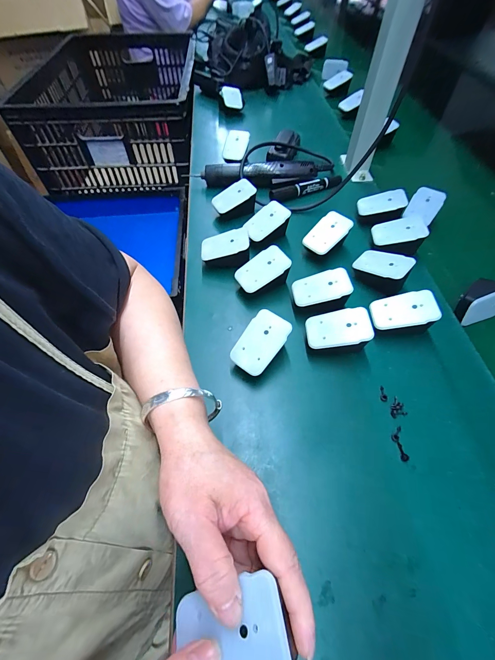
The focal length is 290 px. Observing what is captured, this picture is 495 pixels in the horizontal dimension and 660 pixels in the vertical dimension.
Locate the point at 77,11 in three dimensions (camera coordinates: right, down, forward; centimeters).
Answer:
(-75.7, -142.2, 130.4)

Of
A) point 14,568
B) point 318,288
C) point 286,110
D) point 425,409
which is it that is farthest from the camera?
point 286,110

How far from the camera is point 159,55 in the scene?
1.12 metres

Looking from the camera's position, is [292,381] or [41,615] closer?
[41,615]

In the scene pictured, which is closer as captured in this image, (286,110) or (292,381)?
(292,381)

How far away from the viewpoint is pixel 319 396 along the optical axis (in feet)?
1.06

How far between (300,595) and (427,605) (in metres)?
0.15

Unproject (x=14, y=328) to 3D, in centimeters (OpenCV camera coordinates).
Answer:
(-13.2, -0.1, 16.5)

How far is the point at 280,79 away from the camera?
757 mm

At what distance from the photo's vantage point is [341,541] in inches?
9.70

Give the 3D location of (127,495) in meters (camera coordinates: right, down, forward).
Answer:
(-0.080, 0.110, 0.195)

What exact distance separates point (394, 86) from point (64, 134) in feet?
2.56

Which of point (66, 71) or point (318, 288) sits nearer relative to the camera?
point (318, 288)

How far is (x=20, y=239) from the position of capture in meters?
0.17

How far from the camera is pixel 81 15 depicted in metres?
1.31

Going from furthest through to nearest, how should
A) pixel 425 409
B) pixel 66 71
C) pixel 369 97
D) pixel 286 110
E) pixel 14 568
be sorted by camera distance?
pixel 66 71 → pixel 286 110 → pixel 369 97 → pixel 425 409 → pixel 14 568

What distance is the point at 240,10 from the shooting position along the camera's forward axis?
44.50 inches

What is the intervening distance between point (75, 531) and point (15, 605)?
3.6 cm

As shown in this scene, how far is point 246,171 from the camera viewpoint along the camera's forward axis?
1.714 ft

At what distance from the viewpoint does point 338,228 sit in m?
0.42

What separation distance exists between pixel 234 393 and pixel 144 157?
795 millimetres

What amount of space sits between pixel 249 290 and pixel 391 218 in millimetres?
247

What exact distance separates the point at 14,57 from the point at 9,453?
6.638 feet
